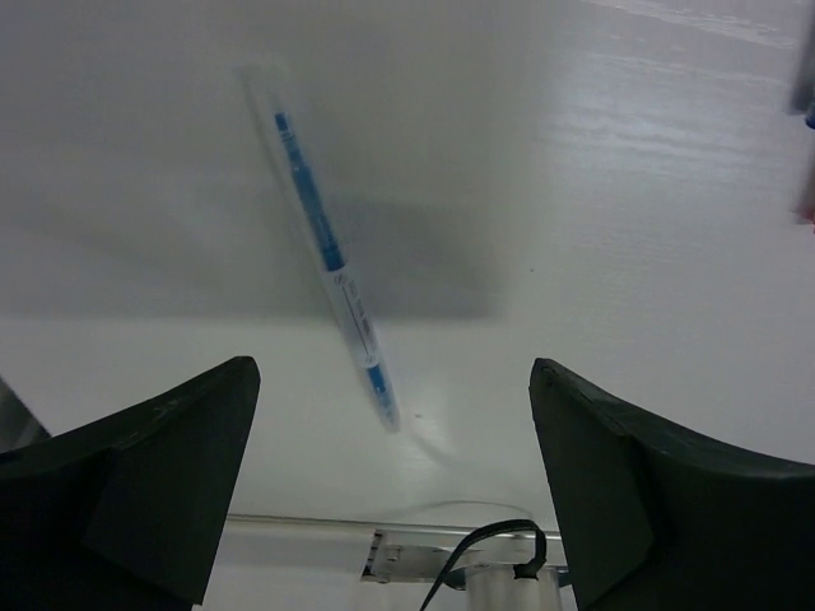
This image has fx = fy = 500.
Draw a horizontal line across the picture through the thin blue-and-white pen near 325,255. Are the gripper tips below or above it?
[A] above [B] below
B

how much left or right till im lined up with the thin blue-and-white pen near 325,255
left by 19 millimetres

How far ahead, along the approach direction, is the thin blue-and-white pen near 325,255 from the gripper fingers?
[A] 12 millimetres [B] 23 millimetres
B

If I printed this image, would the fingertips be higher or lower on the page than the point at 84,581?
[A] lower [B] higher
B

